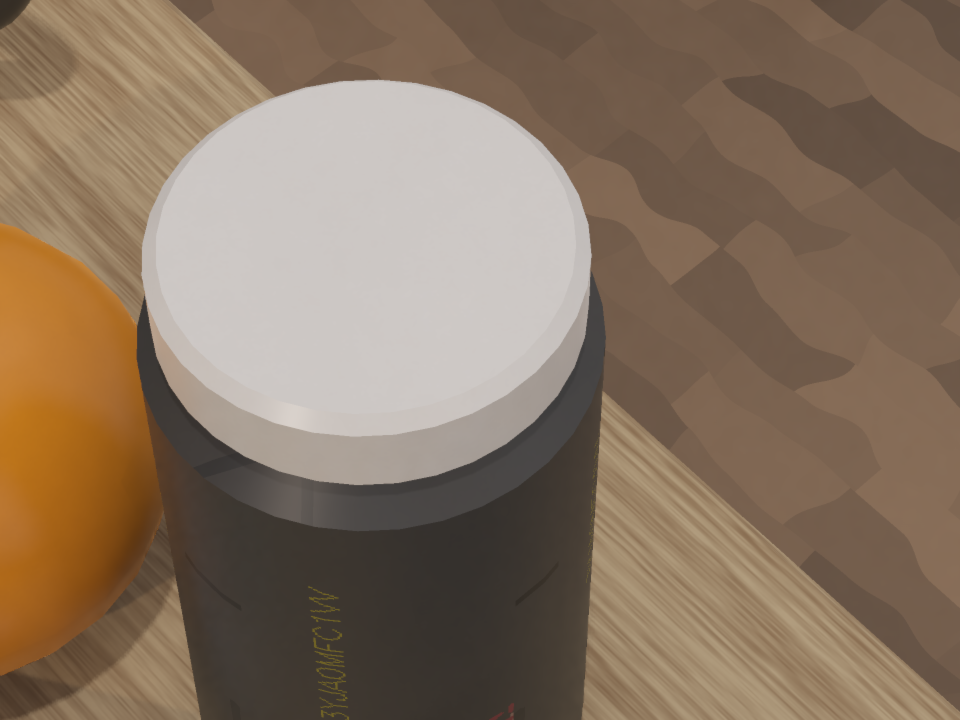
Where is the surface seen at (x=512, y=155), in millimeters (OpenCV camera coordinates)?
(4, -27, 360)

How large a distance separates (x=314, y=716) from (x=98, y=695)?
77 millimetres

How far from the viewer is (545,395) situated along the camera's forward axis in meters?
0.350

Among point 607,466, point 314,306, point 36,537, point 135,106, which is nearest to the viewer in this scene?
point 314,306

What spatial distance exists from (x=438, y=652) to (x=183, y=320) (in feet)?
0.213

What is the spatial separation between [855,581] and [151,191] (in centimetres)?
106.7

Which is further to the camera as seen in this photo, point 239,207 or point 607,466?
point 607,466

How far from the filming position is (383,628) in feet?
1.215

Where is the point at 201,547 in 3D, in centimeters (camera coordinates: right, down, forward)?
(-3.8, 2.6, 37.3)

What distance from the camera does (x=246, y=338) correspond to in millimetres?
343

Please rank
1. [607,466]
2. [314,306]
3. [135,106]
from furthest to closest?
1. [135,106]
2. [607,466]
3. [314,306]

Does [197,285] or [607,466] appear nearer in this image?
[197,285]

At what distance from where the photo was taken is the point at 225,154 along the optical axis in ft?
1.181

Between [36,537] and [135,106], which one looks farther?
[135,106]

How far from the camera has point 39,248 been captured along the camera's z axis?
1.434 ft

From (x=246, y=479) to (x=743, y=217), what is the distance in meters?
1.358

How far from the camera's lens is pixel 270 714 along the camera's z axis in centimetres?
40.0

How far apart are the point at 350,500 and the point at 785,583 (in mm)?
142

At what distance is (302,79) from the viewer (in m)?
1.758

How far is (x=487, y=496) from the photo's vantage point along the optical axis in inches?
13.87

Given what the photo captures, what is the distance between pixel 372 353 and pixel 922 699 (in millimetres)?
157

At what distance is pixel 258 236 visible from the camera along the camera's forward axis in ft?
1.155

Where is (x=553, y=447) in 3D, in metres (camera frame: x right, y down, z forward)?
(0.010, 0.011, 0.357)
